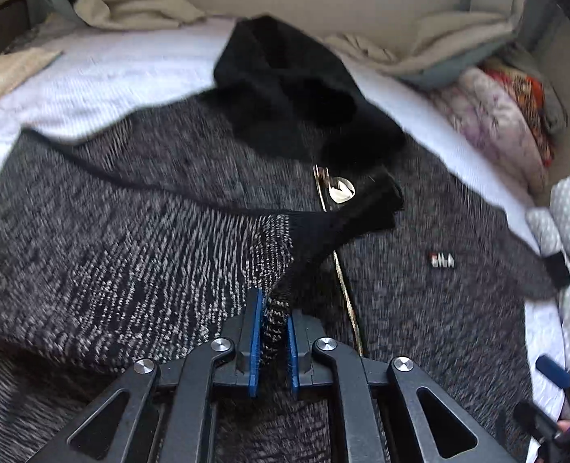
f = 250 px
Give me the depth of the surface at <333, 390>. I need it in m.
0.062
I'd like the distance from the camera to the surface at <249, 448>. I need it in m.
0.095
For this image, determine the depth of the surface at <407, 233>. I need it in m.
0.223
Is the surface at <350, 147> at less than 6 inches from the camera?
No
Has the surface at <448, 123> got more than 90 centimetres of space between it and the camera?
No
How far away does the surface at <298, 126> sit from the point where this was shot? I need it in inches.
10.5
